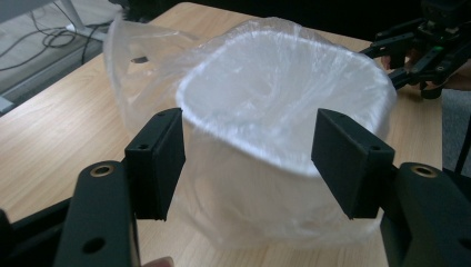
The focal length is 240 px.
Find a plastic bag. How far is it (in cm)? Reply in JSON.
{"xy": [249, 82], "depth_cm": 19.1}
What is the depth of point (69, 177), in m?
0.302
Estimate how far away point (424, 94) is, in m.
0.357
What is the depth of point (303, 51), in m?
0.196
